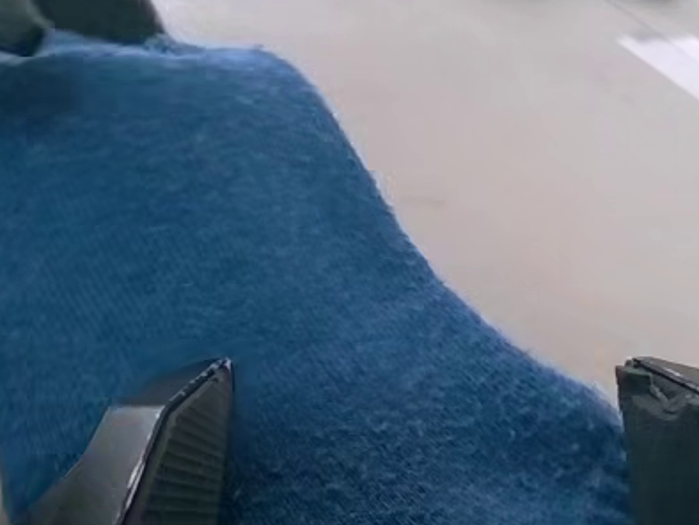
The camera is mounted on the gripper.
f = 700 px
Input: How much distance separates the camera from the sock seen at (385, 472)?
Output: The camera is 9.8 centimetres from the sock seen at (385, 472).
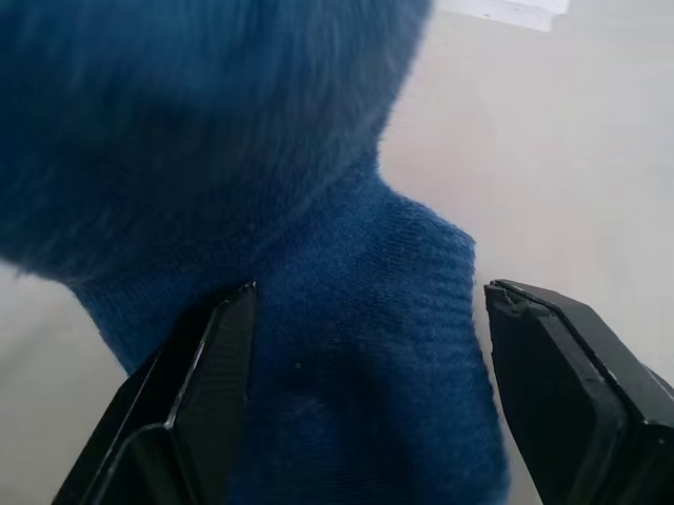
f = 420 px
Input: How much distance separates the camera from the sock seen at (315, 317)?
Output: The camera is 9.7 centimetres from the sock seen at (315, 317).
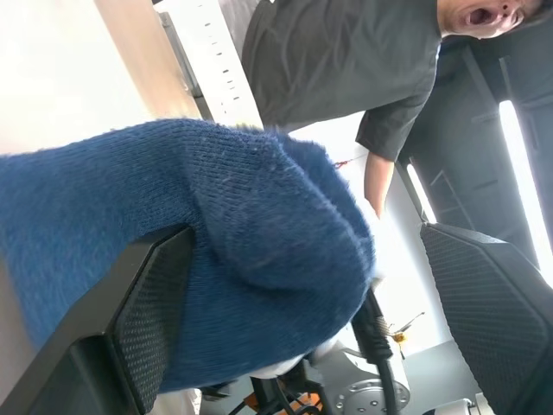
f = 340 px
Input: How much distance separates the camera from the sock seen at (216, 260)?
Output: The camera is 9.7 centimetres from the sock seen at (216, 260).
